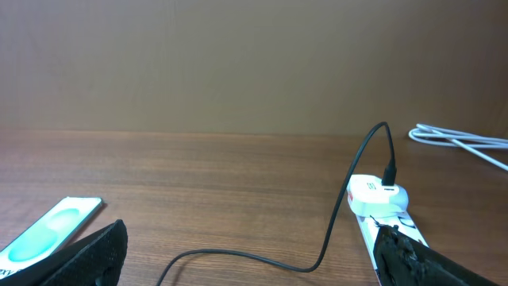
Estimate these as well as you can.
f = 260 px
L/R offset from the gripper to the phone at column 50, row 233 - Left 27.1 cm.
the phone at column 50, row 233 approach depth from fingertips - 18.7 cm.
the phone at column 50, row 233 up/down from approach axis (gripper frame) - Down 18.2 cm.
